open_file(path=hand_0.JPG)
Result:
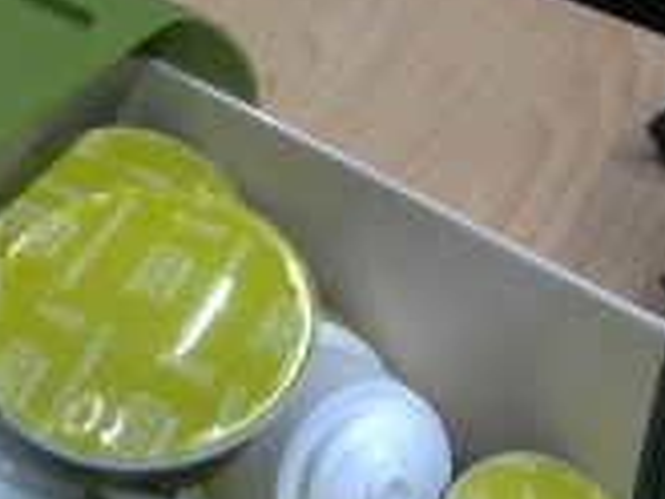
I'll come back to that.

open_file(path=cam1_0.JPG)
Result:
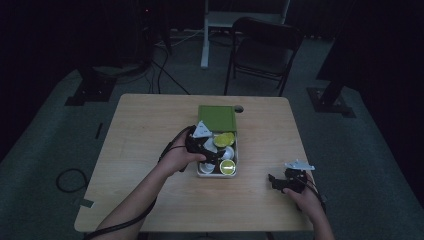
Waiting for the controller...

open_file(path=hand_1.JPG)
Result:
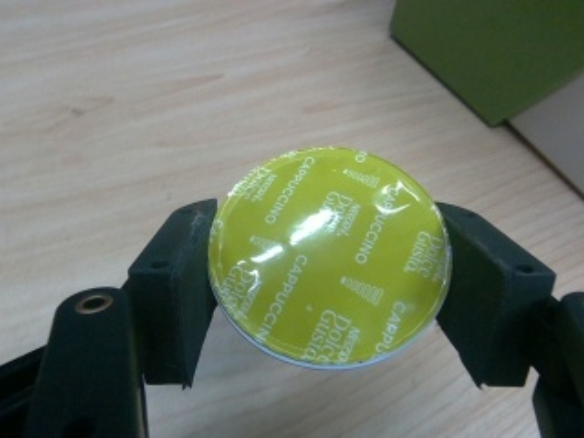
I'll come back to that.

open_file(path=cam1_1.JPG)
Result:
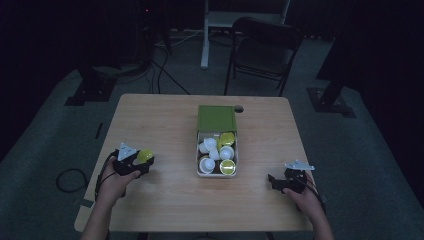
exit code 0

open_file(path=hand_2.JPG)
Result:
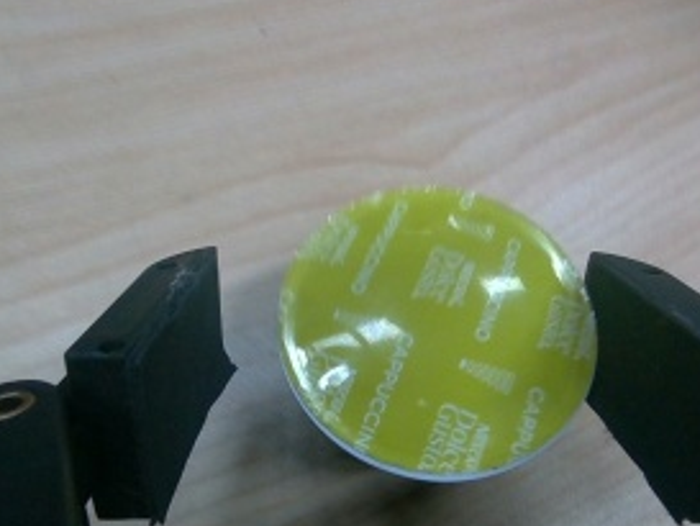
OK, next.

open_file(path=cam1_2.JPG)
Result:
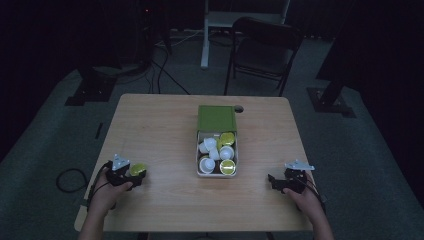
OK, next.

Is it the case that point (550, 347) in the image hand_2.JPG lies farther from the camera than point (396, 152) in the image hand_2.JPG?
No

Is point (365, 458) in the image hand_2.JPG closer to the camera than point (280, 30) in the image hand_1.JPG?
Yes

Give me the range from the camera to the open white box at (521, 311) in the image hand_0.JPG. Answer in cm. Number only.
16.4

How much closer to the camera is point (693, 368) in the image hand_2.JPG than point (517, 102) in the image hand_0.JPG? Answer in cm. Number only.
31.0

